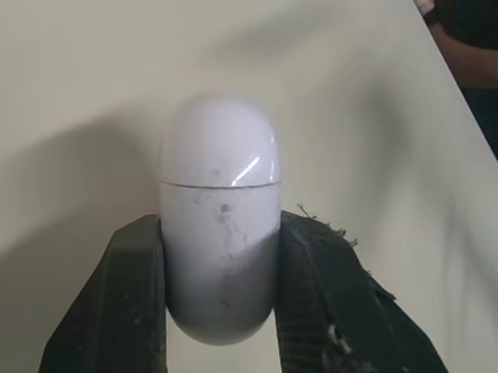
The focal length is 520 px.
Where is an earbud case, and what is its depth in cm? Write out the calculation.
Location: (218, 215)
Opposite edges: (220, 96), (220, 344)
Apparent span = 344 - 96 = 248 px
Actual span: about 4.1 cm
Distance from the camera = focal length * actual span / apparent span = 520 * 4.1 / 248 = 8.6 cm
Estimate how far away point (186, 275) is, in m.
0.083
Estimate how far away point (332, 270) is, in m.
0.072
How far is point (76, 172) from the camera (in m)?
0.117
